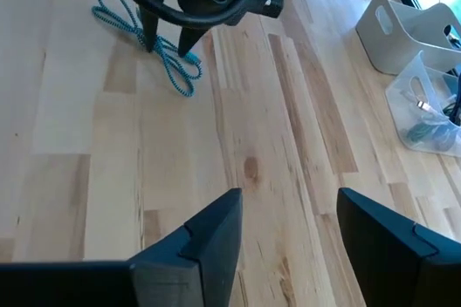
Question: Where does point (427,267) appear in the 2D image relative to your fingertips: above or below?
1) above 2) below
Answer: 2) below

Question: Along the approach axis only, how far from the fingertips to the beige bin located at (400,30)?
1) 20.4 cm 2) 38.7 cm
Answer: 2) 38.7 cm

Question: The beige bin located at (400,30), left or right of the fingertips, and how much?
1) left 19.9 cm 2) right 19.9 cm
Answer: 2) right 19.9 cm

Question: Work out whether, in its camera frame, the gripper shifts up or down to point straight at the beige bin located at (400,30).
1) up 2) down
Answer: 1) up

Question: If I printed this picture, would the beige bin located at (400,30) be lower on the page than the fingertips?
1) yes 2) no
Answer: 2) no

